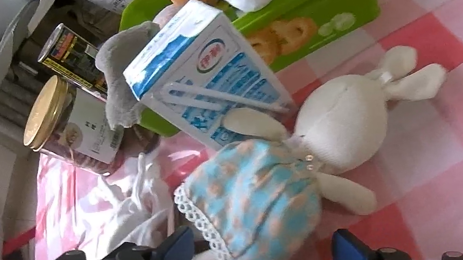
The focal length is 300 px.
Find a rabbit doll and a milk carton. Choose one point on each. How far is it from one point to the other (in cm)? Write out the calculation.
Rabbit doll: at (299, 165), depth ~ 15.8 cm
Milk carton: at (202, 79), depth ~ 15.8 cm
Gap in the image plane ~ 7.0 cm
Depth gap = 15.8 - 15.8 = 0.0 cm
Total distance = sqrt(gap in the image plane**2 + depth gap**2) = sqrt(7.0**2 + 0.0**2) = 7.0 cm
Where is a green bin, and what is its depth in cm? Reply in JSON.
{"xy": [314, 15], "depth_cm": 20.0}
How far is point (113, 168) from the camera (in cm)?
31.2
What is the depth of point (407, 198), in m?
0.160
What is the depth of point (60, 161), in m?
0.412
